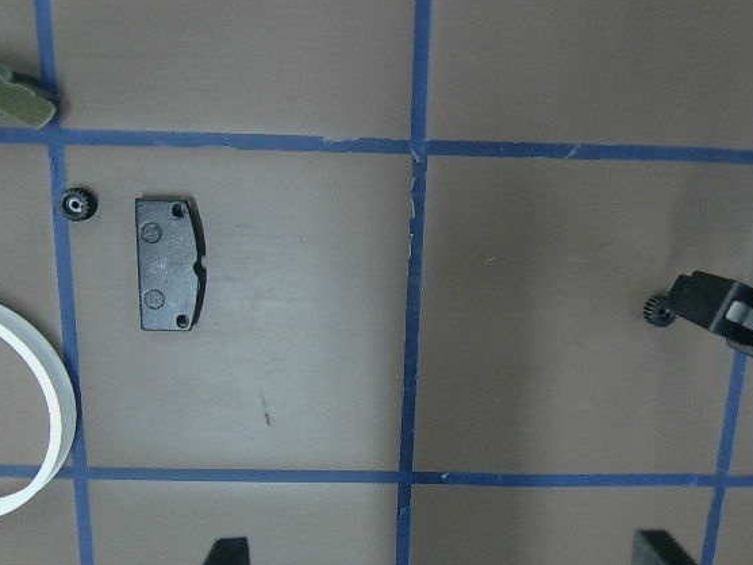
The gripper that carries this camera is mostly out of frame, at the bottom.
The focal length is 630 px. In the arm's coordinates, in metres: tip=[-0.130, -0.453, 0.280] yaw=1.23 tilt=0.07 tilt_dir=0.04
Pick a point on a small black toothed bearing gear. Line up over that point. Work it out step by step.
Small black toothed bearing gear: at (79, 204)
Going straight down, the gripper lands at: (396, 331)
Offset right in the picture: about -0.209 m
Offset up in the picture: about 0.093 m
Picture right, in the arm's axes = (cos(yaw), sin(yaw)) = (cos(1.23), sin(1.23)) = (0.334, 0.942)
Picture up, in the arm's axes = (-sin(yaw), cos(yaw)) = (-0.942, 0.334)
Move = offset right * picture right + offset up * picture up = -0.209 * (0.334, 0.942) + 0.093 * (-0.942, 0.334) = (-0.157, -0.166) m
Target = tip + move = (-0.130, -0.453) + (-0.157, -0.166) = (-0.287, -0.619) m
Length of the move = sqrt((-0.157)^2 + (-0.166)^2) = 0.228 m
Lined up before moving (within 0.02 m)? 0.228 >= 0.02, so no
